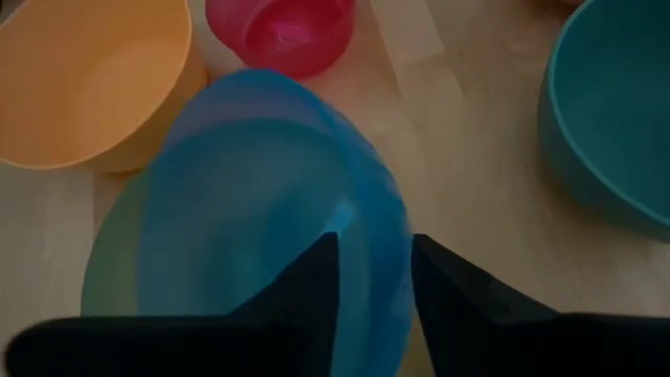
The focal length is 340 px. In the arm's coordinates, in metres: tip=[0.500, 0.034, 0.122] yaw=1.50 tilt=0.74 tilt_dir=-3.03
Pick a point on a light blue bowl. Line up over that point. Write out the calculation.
Light blue bowl: pixel (603, 109)
Spot straight below the gripper: (384, 285)
Offset right in the image ≈ 0.148 m
Offset up in the image ≈ 0.106 m
Image right, in the arm's axes = (cos(yaw), sin(yaw)) = (cos(1.50), sin(1.50)) = (0.071, 0.997)
Image up, in the arm's axes = (-sin(yaw), cos(yaw)) = (-0.997, 0.071)
Move = offset right × image right + offset up × image up = 0.148 × (0.071, 0.997) + 0.106 × (-0.997, 0.071) = (-0.095, 0.155) m
Target = tip + move = (0.500, 0.034) + (-0.095, 0.155) = (0.405, 0.189) m
Length of the move = √((-0.095)² + 0.155²) = 0.182 m
Lined up before the move (within 0.02 m)? 0.182 ≥ 0.02, so no
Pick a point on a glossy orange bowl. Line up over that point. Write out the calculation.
Glossy orange bowl: pixel (103, 73)
Spot straight below the gripper: (384, 285)
Offset right in the image ≈ -0.249 m
Offset up in the image ≈ 0.193 m
Image right, in the arm's axes = (cos(yaw), sin(yaw)) = (cos(1.50), sin(1.50)) = (0.071, 0.997)
Image up, in the arm's axes = (-sin(yaw), cos(yaw)) = (-0.997, 0.071)
Move = offset right × image right + offset up × image up = -0.249 × (0.071, 0.997) + 0.193 × (-0.997, 0.071) = (-0.210, -0.235) m
Target = tip + move = (0.500, 0.034) + (-0.210, -0.235) = (0.290, -0.201) m
Length of the move = √((-0.210)² + (-0.235)²) = 0.315 m
Lined up before the move (within 0.02 m)? 0.315 ≥ 0.02, so no
